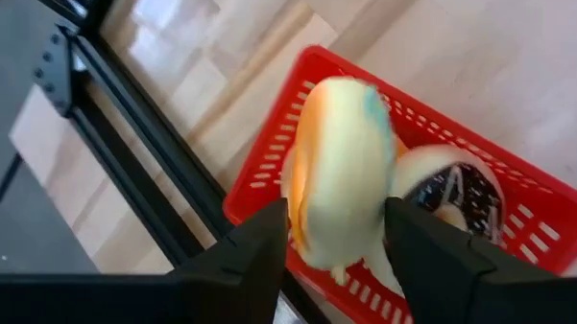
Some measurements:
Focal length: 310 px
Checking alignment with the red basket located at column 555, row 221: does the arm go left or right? Right.
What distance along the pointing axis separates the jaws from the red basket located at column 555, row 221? 0.027m.
